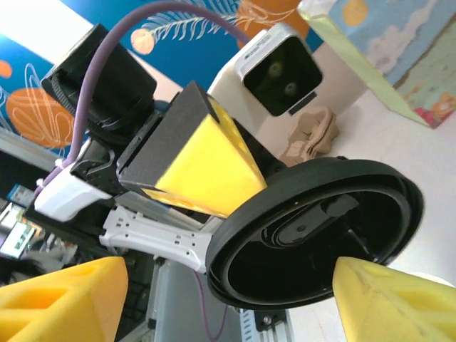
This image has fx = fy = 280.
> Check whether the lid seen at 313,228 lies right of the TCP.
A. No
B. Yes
B
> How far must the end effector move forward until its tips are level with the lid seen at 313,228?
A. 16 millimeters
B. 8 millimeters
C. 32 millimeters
C
